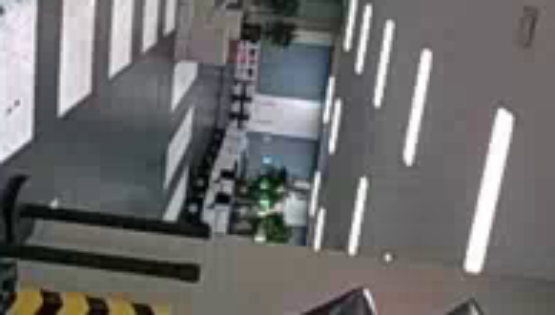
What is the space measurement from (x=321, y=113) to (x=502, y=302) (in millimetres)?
10255

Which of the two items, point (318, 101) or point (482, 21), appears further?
point (318, 101)

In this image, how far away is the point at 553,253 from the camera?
3446 mm

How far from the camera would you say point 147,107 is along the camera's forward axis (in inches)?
217.31

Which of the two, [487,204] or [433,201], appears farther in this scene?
[433,201]

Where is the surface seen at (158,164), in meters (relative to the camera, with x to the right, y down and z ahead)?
(-1.254, 0.064, 6.531)

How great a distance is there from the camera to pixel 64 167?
3.436 metres

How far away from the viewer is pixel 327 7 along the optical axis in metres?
12.575

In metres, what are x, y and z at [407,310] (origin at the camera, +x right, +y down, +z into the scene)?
(0.570, 0.668, 2.871)

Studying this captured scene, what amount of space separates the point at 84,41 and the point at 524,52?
2.767 m

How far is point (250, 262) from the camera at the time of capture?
306.8 centimetres

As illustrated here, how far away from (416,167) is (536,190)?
275.2 centimetres

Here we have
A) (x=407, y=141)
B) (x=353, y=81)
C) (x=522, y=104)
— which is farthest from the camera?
(x=353, y=81)

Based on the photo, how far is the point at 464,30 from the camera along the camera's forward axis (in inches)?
207.88

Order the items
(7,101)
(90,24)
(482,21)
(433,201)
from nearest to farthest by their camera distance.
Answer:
(7,101) < (90,24) < (482,21) < (433,201)

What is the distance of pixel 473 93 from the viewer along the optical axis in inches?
193.70

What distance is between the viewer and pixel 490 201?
4.344 m

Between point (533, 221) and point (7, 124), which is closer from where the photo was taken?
point (7, 124)

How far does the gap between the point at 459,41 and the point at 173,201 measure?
425.3 cm

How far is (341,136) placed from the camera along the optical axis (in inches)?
459.76

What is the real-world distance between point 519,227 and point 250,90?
31.182 feet

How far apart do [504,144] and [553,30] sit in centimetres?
87.2

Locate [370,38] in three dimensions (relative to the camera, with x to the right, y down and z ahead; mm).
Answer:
(1510, -1958, 10088)
